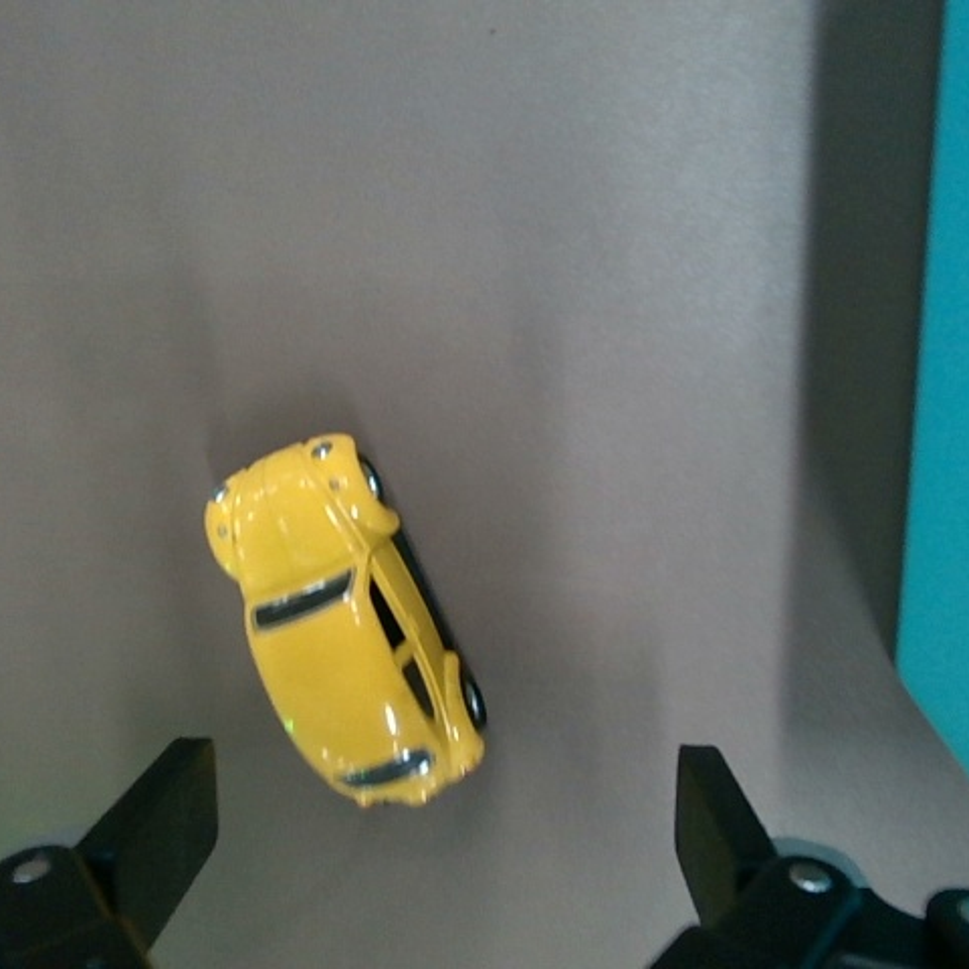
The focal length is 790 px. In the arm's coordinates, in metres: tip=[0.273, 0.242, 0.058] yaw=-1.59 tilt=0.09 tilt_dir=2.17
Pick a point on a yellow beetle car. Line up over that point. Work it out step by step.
Yellow beetle car: pixel (372, 687)
Going straight down, the gripper lands at: (476, 679)
Error right in the image: about -0.023 m
Error up in the image: about 0.010 m
Image right, in the arm's axes = (cos(yaw), sin(yaw)) = (cos(-1.59), sin(-1.59)) = (-0.019, -1.000)
Image up, in the arm's axes = (-sin(yaw), cos(yaw)) = (1.000, -0.019)
Move = error right * image right + error up * image up = -0.023 * (-0.019, -1.000) + 0.010 * (1.000, -0.019) = (0.010, 0.023) m
Target = tip + move = (0.273, 0.242) + (0.010, 0.023) = (0.283, 0.265) m
Length of the move = sqrt(0.010^2 + 0.023^2) = 0.025 m
Lined up before the move (within 0.02 m)? 0.025 >= 0.02, so no
